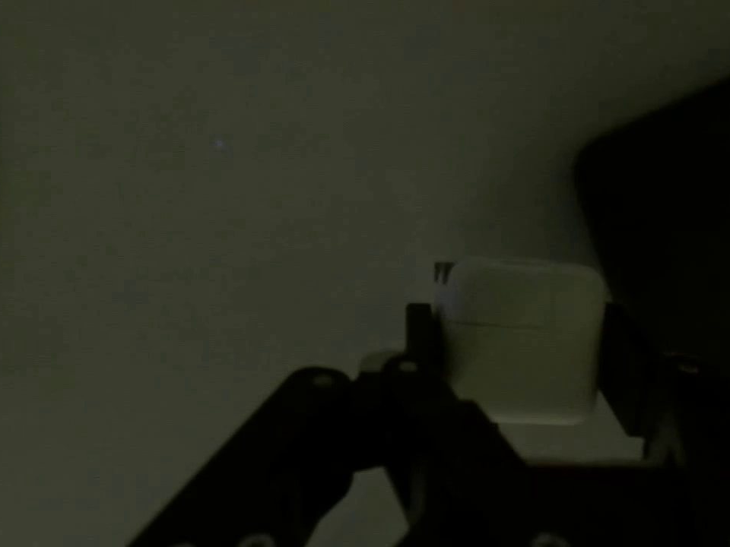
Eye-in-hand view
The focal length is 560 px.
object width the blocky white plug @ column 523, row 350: 0.04 m
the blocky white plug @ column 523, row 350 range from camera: 0.15 m
